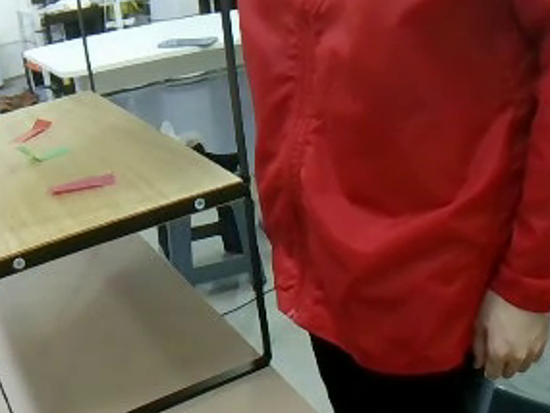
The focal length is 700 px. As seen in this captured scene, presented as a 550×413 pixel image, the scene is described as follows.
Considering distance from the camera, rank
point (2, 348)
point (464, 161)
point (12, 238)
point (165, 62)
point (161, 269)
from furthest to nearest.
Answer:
1. point (165, 62)
2. point (161, 269)
3. point (2, 348)
4. point (464, 161)
5. point (12, 238)

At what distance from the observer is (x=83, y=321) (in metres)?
0.65

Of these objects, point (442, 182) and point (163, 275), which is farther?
point (163, 275)

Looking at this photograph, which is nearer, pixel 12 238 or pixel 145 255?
pixel 12 238

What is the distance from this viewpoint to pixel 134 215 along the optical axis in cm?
45.8

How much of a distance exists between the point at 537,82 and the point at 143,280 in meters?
0.43

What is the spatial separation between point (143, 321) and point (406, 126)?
299 millimetres

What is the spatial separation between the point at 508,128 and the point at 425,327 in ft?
0.65

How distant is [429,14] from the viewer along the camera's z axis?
0.52 metres

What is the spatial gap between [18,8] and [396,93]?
19.439ft

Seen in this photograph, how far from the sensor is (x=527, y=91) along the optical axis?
0.55 meters

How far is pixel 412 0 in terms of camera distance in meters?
0.52

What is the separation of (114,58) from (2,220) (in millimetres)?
1509

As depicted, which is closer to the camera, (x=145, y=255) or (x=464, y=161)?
(x=464, y=161)

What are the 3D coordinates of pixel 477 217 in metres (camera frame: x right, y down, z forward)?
(0.171, 0.007, 0.573)

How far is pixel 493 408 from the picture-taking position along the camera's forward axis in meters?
1.18

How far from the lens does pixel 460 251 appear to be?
0.59 metres

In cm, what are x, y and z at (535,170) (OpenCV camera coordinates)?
(20.5, -3.2, 52.5)

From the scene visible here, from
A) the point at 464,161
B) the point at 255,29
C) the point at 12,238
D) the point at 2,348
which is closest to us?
the point at 12,238

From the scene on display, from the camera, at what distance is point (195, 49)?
1.93 meters

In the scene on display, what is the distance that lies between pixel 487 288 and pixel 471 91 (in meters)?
0.18

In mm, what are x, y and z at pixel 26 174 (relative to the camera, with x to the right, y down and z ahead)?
(-208, -31, 560)

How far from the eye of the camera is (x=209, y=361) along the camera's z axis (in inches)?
22.55
